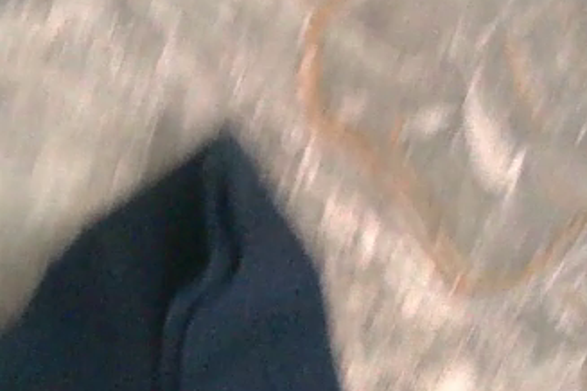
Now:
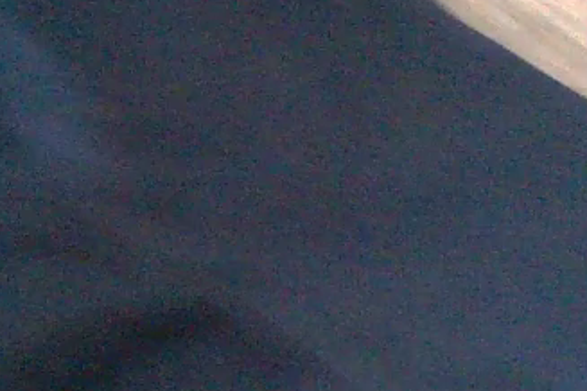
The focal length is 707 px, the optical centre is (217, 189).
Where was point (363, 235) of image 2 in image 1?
out of view
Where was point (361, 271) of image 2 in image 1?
out of view
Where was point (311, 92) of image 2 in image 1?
out of view
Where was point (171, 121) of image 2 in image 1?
out of view
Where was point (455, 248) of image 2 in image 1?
out of view
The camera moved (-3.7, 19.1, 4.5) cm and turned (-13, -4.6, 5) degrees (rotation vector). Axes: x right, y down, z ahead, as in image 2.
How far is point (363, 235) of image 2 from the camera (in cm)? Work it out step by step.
In image 1: out of view, so can't triangulate
Depth by eye ≈ 17.8 cm
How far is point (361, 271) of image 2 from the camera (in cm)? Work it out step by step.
In image 1: out of view, so can't triangulate
Depth by eye ≈ 18.1 cm
